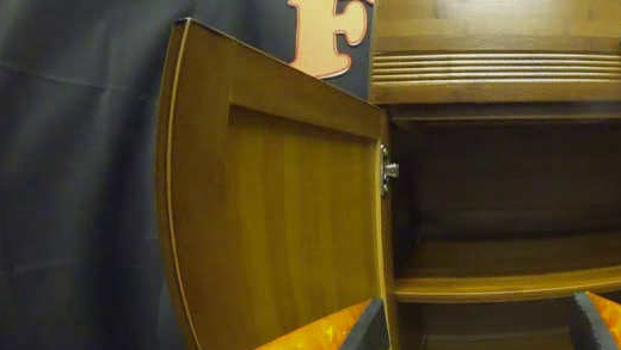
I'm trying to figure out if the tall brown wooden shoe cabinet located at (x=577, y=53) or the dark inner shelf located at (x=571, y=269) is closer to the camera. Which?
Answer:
tall brown wooden shoe cabinet
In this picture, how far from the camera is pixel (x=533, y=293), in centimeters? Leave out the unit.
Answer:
35.8
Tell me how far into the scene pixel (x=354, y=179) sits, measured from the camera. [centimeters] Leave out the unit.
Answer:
35.2
